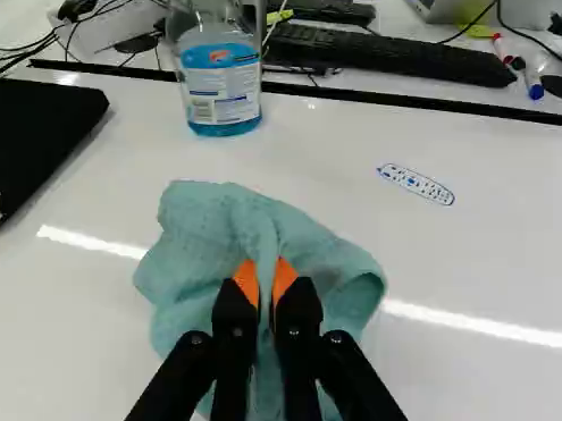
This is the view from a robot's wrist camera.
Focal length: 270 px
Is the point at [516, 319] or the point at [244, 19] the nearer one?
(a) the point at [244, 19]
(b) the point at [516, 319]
b
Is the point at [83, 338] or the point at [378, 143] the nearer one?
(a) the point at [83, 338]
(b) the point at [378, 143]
a
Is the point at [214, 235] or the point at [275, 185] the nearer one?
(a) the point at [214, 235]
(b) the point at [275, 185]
a
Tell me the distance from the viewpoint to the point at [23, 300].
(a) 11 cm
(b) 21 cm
b
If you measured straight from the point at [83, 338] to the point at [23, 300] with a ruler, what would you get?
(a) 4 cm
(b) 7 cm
b
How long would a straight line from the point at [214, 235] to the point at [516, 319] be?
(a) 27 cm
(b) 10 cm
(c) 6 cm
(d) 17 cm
a
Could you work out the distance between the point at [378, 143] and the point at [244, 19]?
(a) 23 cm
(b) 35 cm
a
